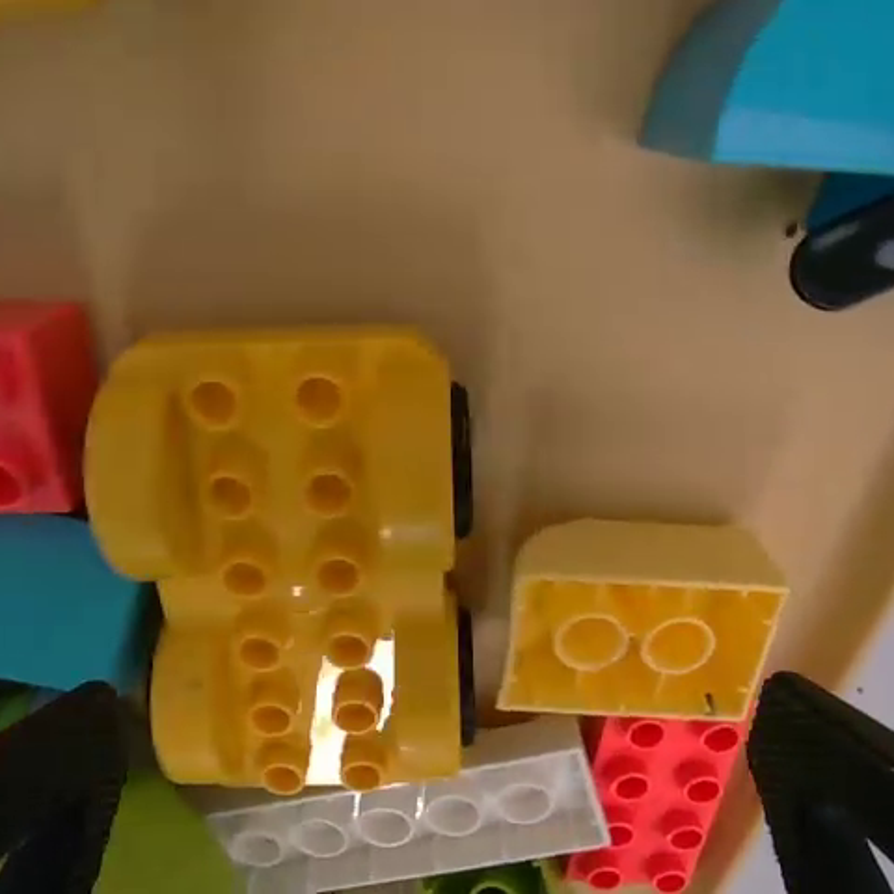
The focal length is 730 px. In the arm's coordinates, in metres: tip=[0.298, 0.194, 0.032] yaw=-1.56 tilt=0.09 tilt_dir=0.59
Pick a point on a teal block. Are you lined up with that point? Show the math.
Teal block: pixel (40, 604)
Going straight down, the gripper lands at: (448, 584)
Error right in the picture ≈ -0.071 m
Error up in the picture ≈ -0.003 m
Picture right, in the arm's axes = (cos(yaw), sin(yaw)) = (cos(-1.56), sin(-1.56)) = (0.011, -1.000)
Picture up, in the arm's axes = (-sin(yaw), cos(yaw)) = (1.000, 0.011)
Move = error right × picture right + error up × picture up = -0.071 × (0.011, -1.000) + (-0.003) × (1.000, 0.011) = (-0.004, 0.071) m
Target = tip + move = (0.298, 0.194) + (-0.004, 0.071) = (0.294, 0.265) m
Length of the move = √((-0.004)² + 0.071²) = 0.071 m
Lined up (within 0.02 m)? 0.071 ≥ 0.02, so no
